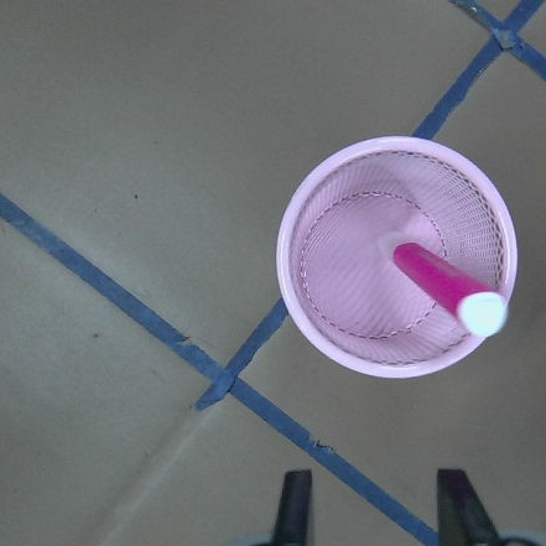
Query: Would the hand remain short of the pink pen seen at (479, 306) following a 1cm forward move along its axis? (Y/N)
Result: Y
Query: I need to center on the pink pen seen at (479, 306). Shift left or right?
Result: Right
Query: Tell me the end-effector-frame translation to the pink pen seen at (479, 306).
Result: 3.6cm right, then 5.2cm up, then 3.2cm forward
